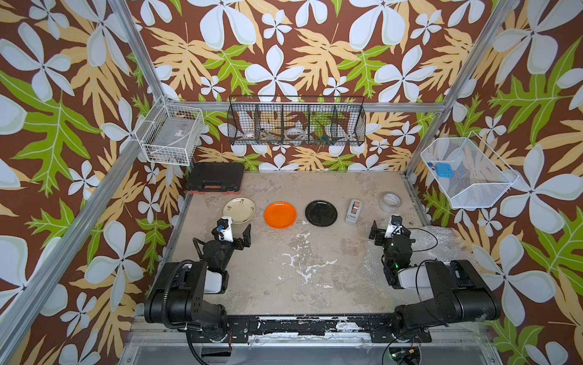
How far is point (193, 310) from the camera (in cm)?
45.1
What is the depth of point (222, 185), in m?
1.094
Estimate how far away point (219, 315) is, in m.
0.657
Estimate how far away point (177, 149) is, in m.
0.775
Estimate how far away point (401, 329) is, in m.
0.674
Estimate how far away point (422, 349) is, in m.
0.726
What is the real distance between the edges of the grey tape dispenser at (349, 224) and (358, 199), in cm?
12.8
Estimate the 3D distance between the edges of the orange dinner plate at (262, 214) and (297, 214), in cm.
16.4
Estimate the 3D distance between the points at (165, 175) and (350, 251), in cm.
87.4
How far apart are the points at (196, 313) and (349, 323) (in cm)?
54.8
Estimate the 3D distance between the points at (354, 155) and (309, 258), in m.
0.601
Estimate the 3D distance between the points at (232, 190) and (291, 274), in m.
0.499
